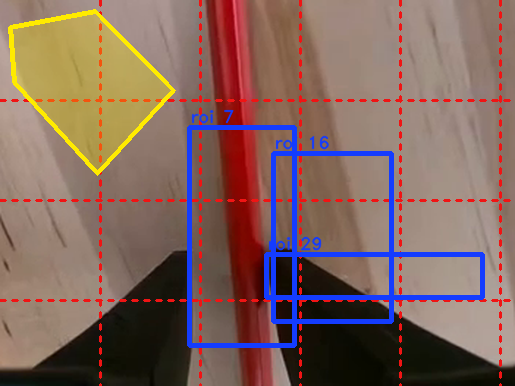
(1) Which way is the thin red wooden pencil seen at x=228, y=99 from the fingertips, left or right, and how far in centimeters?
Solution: left by 0.3 centimeters
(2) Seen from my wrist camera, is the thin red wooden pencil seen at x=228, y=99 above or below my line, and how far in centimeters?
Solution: up by 3.9 centimeters
